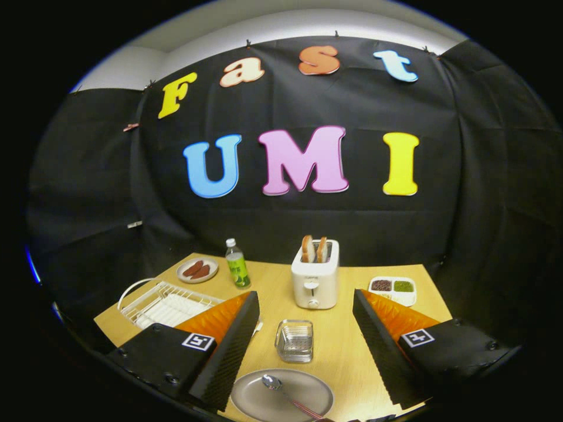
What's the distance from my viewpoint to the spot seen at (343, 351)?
Maybe 31.3 cm.

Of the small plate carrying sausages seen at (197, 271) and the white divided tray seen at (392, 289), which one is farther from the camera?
That's the small plate carrying sausages.

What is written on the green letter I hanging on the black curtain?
The letter I on the curtain is yellow, not green, and nothing is written on it.

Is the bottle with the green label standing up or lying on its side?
Standing upright

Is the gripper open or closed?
Open

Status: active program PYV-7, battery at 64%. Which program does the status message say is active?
PYV-7

